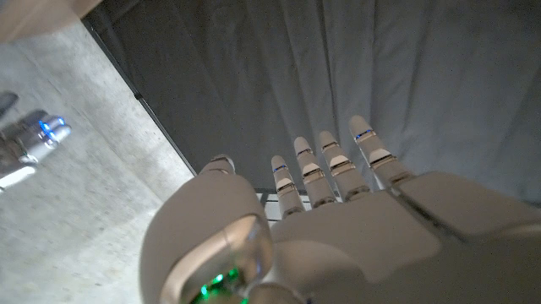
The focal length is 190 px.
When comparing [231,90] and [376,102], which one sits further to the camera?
[231,90]

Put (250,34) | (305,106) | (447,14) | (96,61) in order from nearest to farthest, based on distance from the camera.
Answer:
(447,14) < (250,34) < (305,106) < (96,61)

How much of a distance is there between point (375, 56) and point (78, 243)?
3.645 feet

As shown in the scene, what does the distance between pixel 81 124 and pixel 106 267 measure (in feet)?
1.725

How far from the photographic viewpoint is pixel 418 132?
530 millimetres

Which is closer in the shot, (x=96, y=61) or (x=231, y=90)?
(x=231, y=90)

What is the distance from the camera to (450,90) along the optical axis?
45.5 cm

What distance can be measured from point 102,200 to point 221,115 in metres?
0.575

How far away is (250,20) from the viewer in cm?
48.6

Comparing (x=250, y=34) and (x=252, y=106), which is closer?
(x=250, y=34)

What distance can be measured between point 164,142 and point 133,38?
0.478m

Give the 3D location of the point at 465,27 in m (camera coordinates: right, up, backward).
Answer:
(0.400, 0.253, -0.386)

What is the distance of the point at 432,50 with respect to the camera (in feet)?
1.379

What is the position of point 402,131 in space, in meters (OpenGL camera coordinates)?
(0.380, 0.079, -0.541)

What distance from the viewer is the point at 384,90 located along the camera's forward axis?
495 millimetres

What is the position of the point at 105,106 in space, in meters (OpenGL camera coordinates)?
(-0.678, 0.203, -0.765)

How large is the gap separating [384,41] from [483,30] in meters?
0.178

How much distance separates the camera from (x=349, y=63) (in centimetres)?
47.9

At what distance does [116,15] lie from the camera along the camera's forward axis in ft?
1.940

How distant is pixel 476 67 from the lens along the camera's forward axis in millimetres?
416

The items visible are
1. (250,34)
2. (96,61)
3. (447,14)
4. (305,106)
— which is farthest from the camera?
(96,61)

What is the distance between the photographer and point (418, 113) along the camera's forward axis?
1.652ft

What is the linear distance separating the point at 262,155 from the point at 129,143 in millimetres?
607
